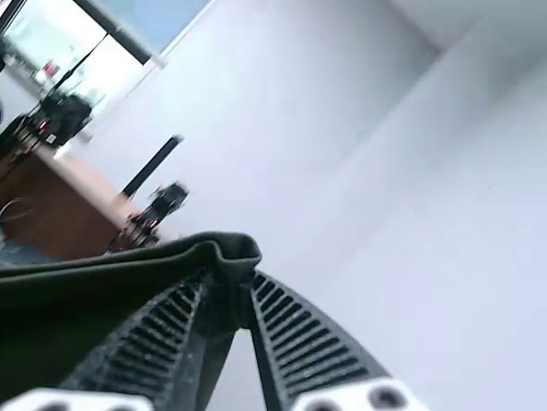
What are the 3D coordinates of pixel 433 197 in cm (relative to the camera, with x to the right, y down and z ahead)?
(54.8, -2.7, 145.5)

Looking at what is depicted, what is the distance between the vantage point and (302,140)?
1977 millimetres

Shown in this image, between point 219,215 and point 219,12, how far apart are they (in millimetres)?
979

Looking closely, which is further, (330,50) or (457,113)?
(330,50)

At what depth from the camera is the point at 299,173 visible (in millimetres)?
1966

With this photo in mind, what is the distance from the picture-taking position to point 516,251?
3.372 feet

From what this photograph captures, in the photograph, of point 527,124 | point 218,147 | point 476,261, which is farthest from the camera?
point 218,147

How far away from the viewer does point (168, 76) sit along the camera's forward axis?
1976mm

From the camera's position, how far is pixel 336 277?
157.5 cm

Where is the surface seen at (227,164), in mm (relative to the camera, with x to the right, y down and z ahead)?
(-215, -193, 1959)

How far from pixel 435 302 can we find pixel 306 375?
1147 millimetres

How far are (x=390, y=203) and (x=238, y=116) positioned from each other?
82.2 centimetres

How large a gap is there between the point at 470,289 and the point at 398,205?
1.852ft

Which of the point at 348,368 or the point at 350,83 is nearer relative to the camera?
the point at 348,368

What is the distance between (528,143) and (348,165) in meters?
0.813

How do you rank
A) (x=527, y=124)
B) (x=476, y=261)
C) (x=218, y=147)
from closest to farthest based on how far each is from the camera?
1. (x=476, y=261)
2. (x=527, y=124)
3. (x=218, y=147)

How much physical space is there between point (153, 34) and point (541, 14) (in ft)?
5.324

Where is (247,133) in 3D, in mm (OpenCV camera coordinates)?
(-125, -343, 1971)

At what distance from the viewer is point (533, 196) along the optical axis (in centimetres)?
110.6

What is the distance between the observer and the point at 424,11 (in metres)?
1.924

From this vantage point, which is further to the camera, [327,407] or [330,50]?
[330,50]

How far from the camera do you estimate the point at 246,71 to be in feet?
6.524

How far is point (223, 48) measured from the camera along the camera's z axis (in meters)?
1.992
